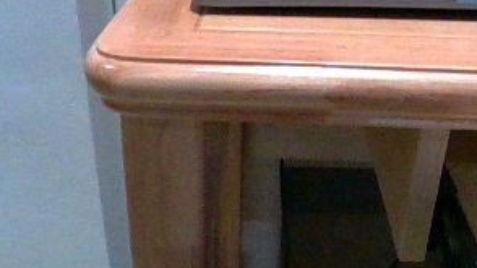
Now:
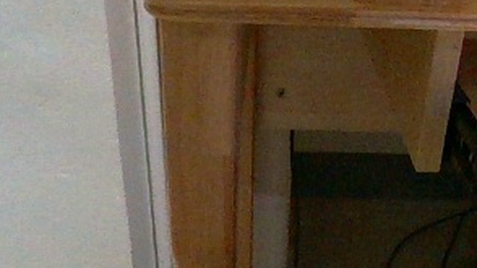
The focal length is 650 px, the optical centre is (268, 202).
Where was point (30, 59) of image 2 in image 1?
[4, 99]
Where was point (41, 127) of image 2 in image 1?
[17, 167]
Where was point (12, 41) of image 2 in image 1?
out of view
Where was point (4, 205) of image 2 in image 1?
out of view
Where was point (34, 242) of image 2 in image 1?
out of view
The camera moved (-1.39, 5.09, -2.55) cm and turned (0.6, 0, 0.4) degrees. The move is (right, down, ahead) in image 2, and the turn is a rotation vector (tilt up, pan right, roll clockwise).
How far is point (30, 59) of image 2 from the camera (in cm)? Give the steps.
Match in image 1: (4, 99)
Lens distortion: small
Corrected for the turn = (4, 99) rotated by (-0.6, 0, -0.4) degrees = (4, 108)
Shift in y = 108 - 59 = 49 px
Pixels from centre = 108 - 202 = -94 px
Depth = (focal length * move down - pixels from centre * move ahead) / shift = (650 * 5.09 - (-94) * (-2.55)) / 49 = (3308.5 - 239.7) / 49 = 3068.8 / 49 = 62.6 cm
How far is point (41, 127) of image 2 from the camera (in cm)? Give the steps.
Match in image 1: (17, 167)
Lens distortion: small
Corrected for the turn = (17, 167) rotated by (-0.6, 0, -0.4) degrees = (17, 176)
Shift in y = 176 - 127 = 49 px
Pixels from centre = 176 - 202 = -26 px
Depth = (focal length * move down - pixels from centre * move ahead) / shift = (650 * 5.09 - (-26) * (-2.55)) / 49 = (3308.5 - 66.3) / 49 = 3242.2 / 49 = 66.2 cm
